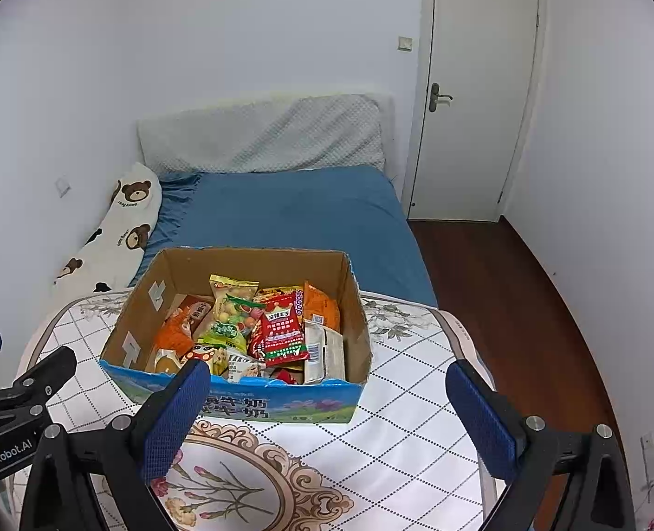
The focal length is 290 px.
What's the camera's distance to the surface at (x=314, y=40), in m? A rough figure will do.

1.19 meters.

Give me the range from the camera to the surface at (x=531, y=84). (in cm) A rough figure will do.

124 centimeters.

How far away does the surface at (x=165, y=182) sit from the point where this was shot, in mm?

1493 millimeters.

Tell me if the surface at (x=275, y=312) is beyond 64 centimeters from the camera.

No.

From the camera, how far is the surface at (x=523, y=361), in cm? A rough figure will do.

115 centimeters.

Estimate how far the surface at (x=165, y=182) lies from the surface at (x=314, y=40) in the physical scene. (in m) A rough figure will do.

1.19 meters.

